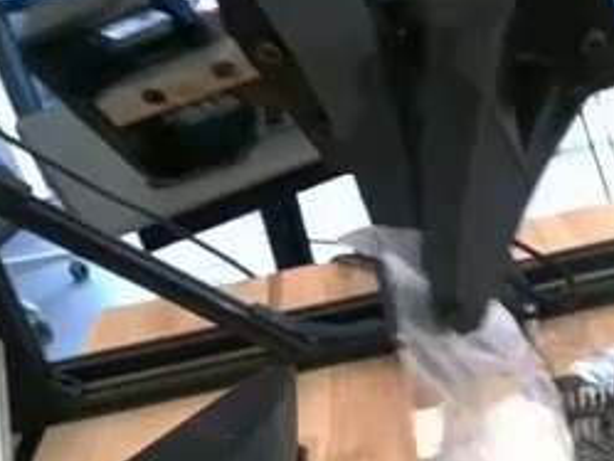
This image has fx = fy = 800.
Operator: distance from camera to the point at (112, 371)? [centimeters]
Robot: About 72.8 centimeters from the camera.
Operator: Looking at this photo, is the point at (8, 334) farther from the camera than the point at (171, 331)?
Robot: No
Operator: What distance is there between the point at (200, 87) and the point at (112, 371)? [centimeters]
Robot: They're about 57.7 centimeters apart.
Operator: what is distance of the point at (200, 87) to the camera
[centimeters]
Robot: Roughly 19.3 centimeters.
